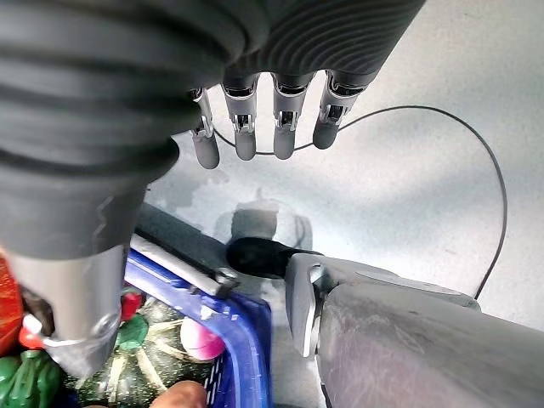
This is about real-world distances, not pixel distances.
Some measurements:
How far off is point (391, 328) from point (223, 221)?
About 384mm.

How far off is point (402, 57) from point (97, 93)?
About 633mm.

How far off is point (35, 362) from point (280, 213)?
About 380mm.

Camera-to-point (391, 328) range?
About 129mm.

